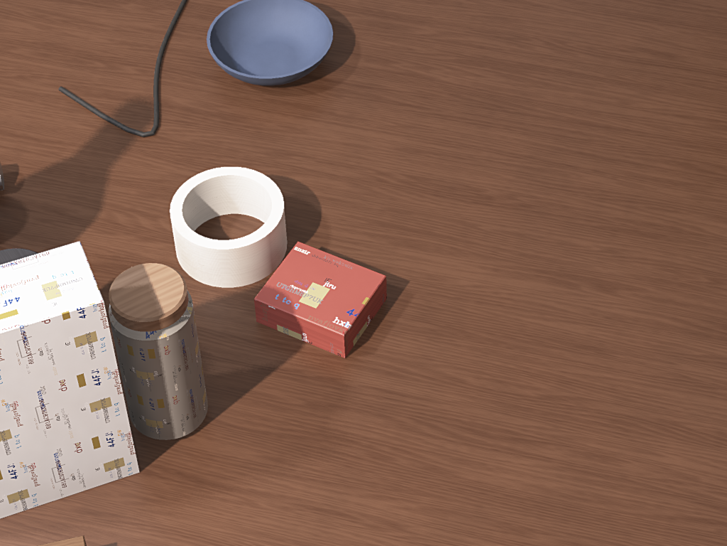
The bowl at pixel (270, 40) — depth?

1.68 m.

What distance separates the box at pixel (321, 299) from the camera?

1.43 m.

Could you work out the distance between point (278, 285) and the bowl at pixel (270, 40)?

0.34 m.

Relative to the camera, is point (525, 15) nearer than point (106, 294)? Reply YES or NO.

NO.

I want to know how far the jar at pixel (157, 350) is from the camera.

1.29 m.

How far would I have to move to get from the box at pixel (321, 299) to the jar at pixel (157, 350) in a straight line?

0.19 m.

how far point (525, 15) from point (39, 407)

0.68 m.

